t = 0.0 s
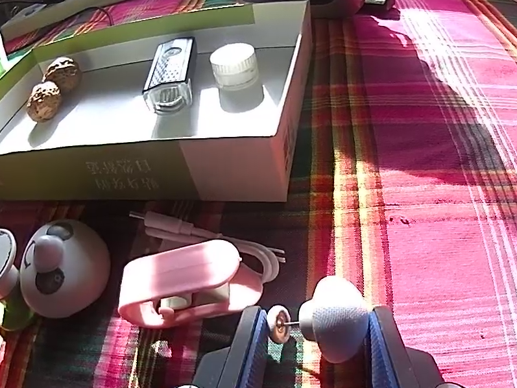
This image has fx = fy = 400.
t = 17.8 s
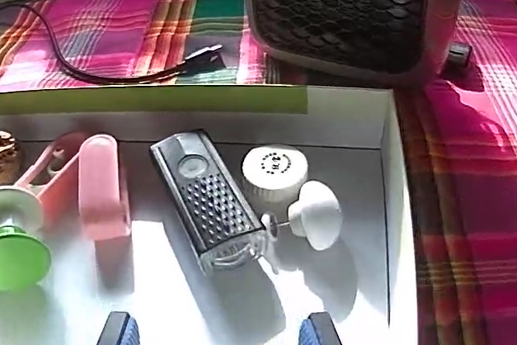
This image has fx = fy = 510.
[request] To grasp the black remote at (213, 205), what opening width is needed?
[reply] 1 in
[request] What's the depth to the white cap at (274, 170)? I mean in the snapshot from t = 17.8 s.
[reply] 8 in
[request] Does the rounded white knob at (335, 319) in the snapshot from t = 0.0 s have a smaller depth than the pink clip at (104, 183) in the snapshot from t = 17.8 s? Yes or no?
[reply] yes
